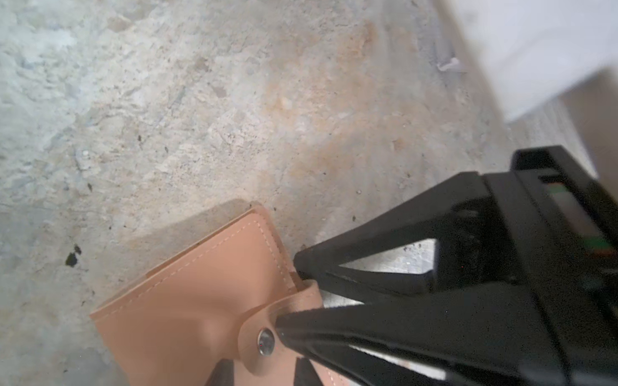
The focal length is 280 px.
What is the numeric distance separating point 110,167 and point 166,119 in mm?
28

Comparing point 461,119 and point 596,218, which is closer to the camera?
point 596,218

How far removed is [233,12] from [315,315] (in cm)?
12.8

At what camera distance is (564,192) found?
3.66 inches

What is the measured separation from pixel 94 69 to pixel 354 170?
0.126 metres

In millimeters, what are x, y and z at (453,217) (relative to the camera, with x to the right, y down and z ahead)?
(49, 8, 106)

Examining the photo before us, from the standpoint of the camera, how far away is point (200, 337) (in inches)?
4.06

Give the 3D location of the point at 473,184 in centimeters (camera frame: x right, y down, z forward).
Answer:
(5.7, -0.2, 11.1)

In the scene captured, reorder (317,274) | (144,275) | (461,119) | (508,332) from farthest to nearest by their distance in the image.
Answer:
(461,119)
(317,274)
(144,275)
(508,332)

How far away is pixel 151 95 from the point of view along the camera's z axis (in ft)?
0.351

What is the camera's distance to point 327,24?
0.515ft

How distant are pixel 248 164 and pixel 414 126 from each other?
11.3 centimetres

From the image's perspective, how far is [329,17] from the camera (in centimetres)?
15.8

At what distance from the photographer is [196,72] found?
4.63 inches

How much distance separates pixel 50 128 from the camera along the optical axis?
88 millimetres

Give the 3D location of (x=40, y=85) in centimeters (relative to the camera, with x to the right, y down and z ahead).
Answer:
(-9.5, -3.6, 8.7)

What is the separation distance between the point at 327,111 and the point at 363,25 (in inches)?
2.18

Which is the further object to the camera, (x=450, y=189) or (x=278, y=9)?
(x=278, y=9)

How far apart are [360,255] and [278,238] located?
1.46 inches

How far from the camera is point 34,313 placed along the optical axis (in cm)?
8.1

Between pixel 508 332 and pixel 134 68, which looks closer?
pixel 508 332

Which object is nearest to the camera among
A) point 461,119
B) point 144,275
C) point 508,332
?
point 508,332

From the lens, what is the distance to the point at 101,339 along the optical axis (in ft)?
0.295
